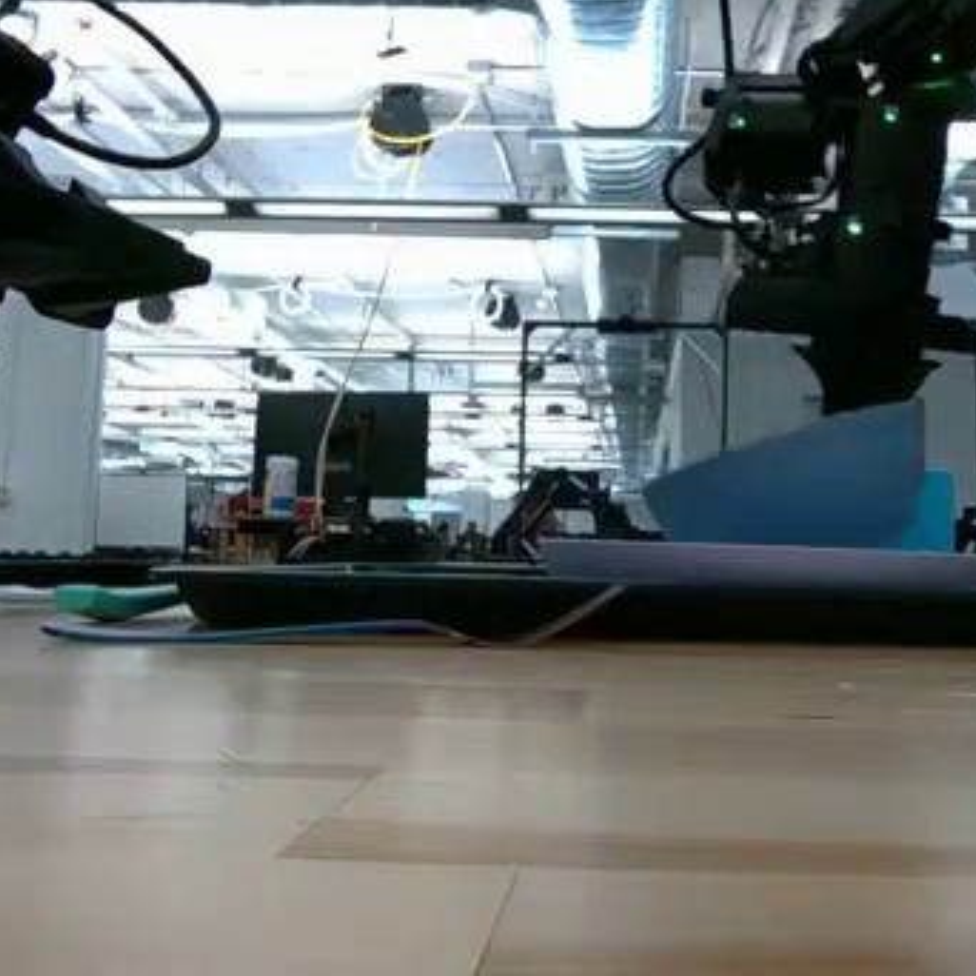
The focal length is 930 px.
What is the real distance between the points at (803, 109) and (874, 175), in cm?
5.6
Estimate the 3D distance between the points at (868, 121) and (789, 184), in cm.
5.5
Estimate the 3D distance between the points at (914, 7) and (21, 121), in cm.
43.3
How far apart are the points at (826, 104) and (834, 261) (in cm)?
8.8
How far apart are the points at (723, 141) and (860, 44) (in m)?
0.09
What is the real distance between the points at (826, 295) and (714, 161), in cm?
13.0
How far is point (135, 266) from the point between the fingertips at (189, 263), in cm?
2.5
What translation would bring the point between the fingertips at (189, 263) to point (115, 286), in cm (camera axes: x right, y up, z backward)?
-3.8, -0.7, -1.3
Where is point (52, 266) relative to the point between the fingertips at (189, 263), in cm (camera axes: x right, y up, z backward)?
-3.9, -0.8, 3.1
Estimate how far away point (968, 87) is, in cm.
48.7
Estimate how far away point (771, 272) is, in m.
0.54
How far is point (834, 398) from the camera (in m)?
0.54
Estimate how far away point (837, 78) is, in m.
0.52
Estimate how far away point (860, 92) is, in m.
0.53
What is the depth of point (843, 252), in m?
0.51
